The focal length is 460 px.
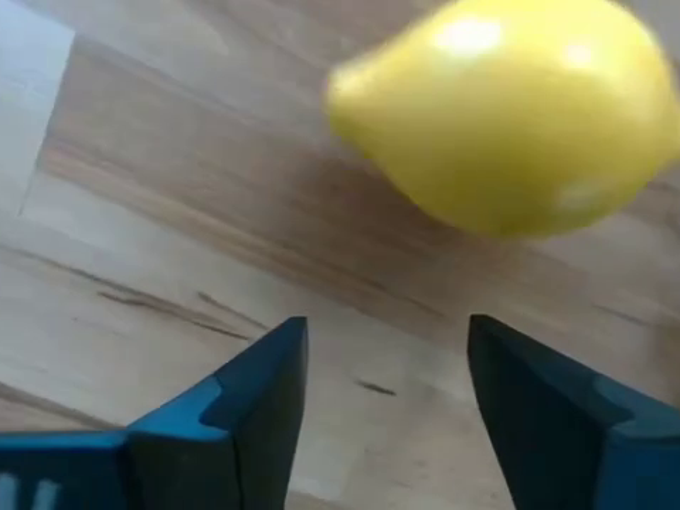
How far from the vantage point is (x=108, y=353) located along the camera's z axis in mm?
123

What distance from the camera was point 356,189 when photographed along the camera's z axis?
114 mm

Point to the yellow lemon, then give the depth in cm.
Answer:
(512, 114), 7.3 cm

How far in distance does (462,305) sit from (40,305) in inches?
4.30

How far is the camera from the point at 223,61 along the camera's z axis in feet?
0.35

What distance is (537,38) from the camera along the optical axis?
71 mm

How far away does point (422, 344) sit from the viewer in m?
0.12

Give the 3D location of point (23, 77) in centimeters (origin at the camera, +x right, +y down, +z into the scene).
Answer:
(-7.2, -4.1, 10.6)

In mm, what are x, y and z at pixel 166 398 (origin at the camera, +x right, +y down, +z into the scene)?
(-47, 39, 126)

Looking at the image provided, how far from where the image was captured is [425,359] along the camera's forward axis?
0.408ft

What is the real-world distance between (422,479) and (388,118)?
10.6 cm

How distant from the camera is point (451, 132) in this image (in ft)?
0.25

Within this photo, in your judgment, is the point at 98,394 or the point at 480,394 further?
the point at 98,394

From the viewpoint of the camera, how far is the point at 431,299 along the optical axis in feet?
0.40

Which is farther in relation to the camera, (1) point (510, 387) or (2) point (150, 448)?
(1) point (510, 387)

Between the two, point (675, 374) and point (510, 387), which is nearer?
point (510, 387)
